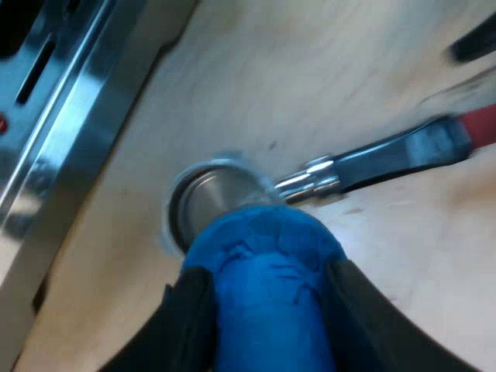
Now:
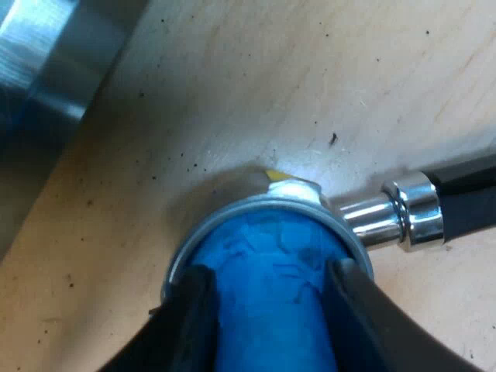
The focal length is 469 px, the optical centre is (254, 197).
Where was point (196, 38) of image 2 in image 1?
[181, 95]
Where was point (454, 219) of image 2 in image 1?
[345, 180]
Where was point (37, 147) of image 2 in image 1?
[91, 158]
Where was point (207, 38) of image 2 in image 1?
[187, 94]
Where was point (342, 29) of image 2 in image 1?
[269, 79]
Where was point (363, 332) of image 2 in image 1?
on the gripper
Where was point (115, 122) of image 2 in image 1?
[136, 149]
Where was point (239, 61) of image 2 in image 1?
[208, 105]
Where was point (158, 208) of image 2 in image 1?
[165, 200]
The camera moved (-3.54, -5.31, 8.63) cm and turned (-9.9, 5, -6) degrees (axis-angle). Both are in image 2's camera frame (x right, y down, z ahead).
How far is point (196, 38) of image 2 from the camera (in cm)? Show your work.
Match in image 1: (181, 95)
Lens distortion: small
Corrected for the turn = (181, 95) rotated by (9.9, -5, 6) degrees = (149, -7)
Shift in x = 149 − 196 = -47 px
Pixels from centre = 149 − 254 = -105 px
Depth = (focal length × move right − pixels from centre × move ahead) / shift = (469 × (-3.54) − (-105) × 8.63) / (-47) = (-1660.26 − (-906.15)) / (-47) = -754.11 / (-47) = 16.0 cm
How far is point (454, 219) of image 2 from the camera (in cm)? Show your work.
Match in image 1: (345, 180)
Lens distortion: small
Corrected for the turn = (345, 180) rotated by (9.9, -5, 6) degrees = (310, 106)
Shift in x = 310 − 454 = -144 px
Pixels from centre = 310 − 254 = 56 px
Depth = (focal length × move right − pixels from centre × move ahead) / shift = (469 × (-3.54) − 56 × 8.63) / (-144) = (-1660.26 − 483.28) / (-144) = -2143.54 / (-144) = 14.9 cm
